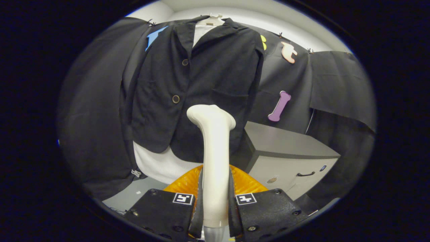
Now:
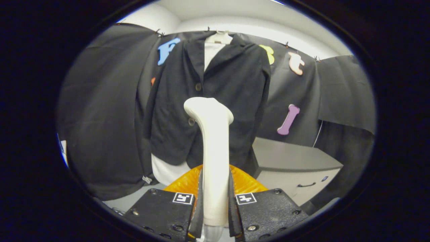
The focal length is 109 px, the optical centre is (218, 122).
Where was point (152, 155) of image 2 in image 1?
[134, 142]
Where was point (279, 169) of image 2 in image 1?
[278, 153]
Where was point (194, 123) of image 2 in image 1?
[178, 101]
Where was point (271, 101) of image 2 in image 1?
[262, 86]
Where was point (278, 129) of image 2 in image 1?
[269, 115]
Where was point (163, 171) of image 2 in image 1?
[146, 160]
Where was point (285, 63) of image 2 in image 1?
[278, 51]
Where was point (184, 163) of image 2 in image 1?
[169, 150]
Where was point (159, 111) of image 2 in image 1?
[141, 91]
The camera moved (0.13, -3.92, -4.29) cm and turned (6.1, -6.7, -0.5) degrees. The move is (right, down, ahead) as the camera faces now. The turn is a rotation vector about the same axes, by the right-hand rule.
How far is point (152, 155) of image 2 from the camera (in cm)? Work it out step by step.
Match in image 1: (134, 142)
Lens distortion: too large to triangulate
Estimated depth ≈ 37.4 cm
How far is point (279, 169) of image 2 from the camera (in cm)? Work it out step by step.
Match in image 1: (278, 153)
Lens distortion: too large to triangulate
Estimated depth ≈ 24.4 cm
